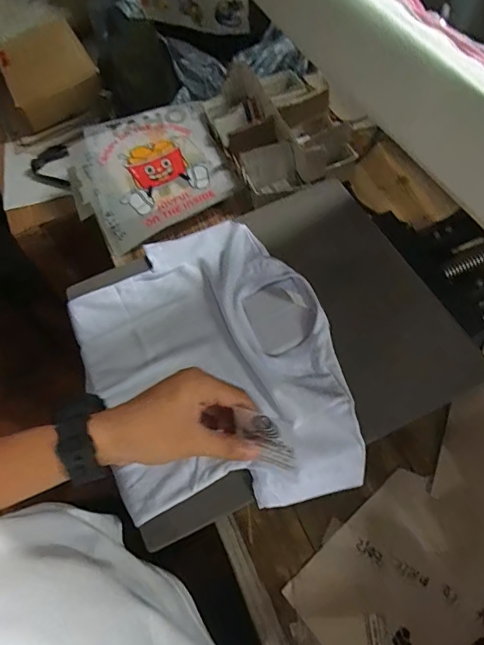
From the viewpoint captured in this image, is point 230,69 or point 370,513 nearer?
point 370,513

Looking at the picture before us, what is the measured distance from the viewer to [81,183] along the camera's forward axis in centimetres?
91.9

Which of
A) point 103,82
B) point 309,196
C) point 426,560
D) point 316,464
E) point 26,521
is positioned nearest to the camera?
point 26,521

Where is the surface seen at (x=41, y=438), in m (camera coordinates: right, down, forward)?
(-0.141, 0.082, 0.323)

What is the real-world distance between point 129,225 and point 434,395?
0.609 metres

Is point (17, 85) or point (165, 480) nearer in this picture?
point (165, 480)

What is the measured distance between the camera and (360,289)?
0.615 m

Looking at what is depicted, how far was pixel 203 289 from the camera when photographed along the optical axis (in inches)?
25.39

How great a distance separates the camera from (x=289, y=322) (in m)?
0.597

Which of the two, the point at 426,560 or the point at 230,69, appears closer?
the point at 426,560

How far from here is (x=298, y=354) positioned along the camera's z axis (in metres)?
0.575

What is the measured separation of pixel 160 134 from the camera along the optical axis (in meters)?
0.949

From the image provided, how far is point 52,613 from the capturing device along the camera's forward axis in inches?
11.22

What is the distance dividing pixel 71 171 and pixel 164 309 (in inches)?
20.02

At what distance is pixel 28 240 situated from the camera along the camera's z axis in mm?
1045

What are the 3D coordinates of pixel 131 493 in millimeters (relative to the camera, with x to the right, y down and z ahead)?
(-126, 193, 517)

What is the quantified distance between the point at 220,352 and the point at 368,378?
0.622 feet

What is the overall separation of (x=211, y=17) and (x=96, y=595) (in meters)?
1.211

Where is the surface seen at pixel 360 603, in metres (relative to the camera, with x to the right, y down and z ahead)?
(0.144, 0.344, 0.558)

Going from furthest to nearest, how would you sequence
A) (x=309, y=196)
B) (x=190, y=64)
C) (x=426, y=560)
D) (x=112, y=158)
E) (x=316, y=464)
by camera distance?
1. (x=190, y=64)
2. (x=112, y=158)
3. (x=309, y=196)
4. (x=426, y=560)
5. (x=316, y=464)

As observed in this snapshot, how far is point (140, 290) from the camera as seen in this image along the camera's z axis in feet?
2.169

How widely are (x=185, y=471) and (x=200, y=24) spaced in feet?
3.498

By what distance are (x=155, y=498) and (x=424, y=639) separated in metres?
0.355
